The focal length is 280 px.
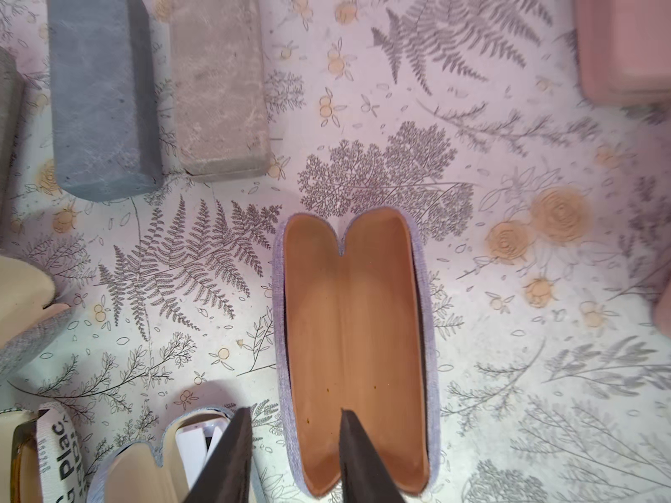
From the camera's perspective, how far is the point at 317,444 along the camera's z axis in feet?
0.502

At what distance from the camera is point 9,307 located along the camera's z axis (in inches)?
7.40

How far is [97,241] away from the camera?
209 mm

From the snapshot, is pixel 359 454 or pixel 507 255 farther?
pixel 507 255

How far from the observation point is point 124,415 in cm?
19.5

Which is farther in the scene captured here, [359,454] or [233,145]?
[233,145]

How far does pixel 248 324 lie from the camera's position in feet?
0.673

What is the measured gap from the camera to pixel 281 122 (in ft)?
0.730

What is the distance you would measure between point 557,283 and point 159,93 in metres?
0.333

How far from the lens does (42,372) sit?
0.644 ft

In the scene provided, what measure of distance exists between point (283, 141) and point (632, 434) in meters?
0.305

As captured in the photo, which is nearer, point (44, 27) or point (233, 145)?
point (233, 145)

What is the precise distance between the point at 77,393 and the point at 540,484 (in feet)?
1.118

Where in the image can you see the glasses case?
(350, 330)

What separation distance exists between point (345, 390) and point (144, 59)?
278mm

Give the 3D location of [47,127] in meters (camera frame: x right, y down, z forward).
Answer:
(-0.249, -0.101, 0.218)

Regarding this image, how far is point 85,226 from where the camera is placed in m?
0.210

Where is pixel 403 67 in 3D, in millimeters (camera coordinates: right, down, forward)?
(50, -133, 229)
